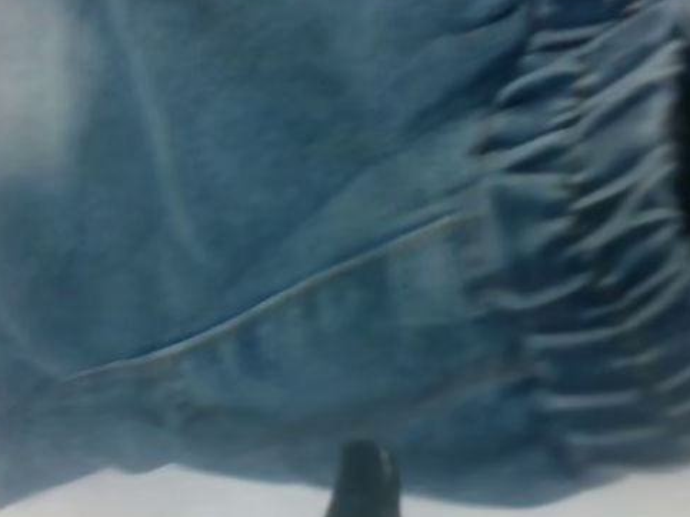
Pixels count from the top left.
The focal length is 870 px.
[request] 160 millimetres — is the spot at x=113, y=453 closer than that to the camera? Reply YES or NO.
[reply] NO
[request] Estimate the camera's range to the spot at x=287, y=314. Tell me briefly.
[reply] It's about 238 millimetres away.
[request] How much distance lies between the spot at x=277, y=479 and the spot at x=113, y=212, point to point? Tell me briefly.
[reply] Just about 118 millimetres.
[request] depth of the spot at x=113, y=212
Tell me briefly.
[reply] The depth is 313 millimetres.
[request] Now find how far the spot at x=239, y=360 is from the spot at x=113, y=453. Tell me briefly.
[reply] I get 93 millimetres.
